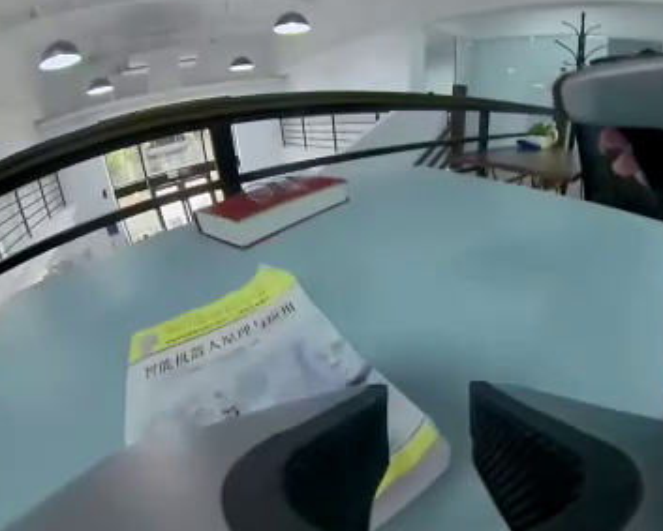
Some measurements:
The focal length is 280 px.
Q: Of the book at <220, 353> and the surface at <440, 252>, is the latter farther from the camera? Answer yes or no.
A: Yes
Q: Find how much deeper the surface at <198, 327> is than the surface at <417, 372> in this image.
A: 7.7 centimeters
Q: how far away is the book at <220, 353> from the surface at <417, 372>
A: 17.3 centimeters
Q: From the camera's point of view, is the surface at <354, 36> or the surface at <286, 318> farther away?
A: The surface at <354, 36>
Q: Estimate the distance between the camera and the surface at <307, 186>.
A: 59.3 centimeters
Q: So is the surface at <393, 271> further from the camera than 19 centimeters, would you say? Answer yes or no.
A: Yes
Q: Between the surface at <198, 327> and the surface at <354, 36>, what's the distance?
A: 555.8 centimeters
